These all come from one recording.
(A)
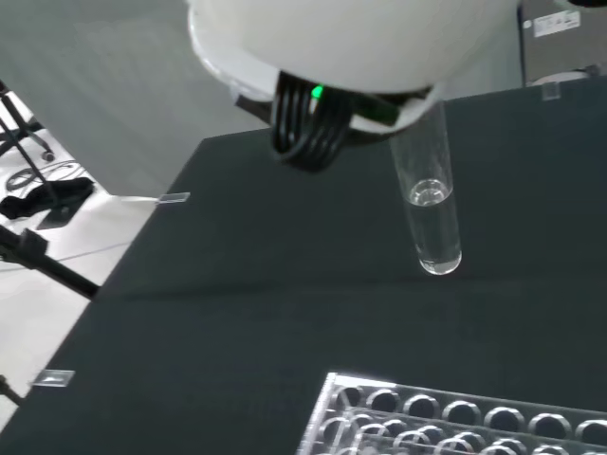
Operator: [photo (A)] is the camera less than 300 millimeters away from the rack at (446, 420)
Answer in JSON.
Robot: {"answer": false}
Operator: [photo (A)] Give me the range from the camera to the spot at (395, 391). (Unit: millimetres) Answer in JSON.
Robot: {"answer_mm": 437}
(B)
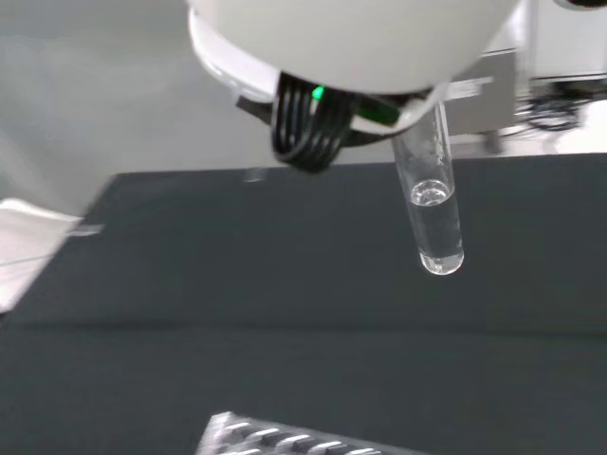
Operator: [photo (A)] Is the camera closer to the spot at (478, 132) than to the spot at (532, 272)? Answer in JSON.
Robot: {"answer": false}
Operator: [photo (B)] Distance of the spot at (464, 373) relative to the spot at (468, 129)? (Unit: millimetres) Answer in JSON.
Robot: {"answer_mm": 1212}
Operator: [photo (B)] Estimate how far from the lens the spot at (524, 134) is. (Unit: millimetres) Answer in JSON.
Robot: {"answer_mm": 1569}
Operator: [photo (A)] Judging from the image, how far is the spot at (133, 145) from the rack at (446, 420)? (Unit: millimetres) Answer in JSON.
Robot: {"answer_mm": 1315}
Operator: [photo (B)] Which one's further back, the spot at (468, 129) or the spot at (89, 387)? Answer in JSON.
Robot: {"answer": "spot at (468, 129)"}
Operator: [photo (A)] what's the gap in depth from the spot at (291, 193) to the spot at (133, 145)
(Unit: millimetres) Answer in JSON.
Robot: {"answer_mm": 844}
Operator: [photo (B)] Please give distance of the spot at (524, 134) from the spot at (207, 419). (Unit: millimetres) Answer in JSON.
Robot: {"answer_mm": 1317}
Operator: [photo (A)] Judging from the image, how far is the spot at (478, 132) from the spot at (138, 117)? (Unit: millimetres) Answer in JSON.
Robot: {"answer_mm": 989}
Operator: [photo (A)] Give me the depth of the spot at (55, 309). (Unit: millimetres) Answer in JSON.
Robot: {"answer_mm": 1563}
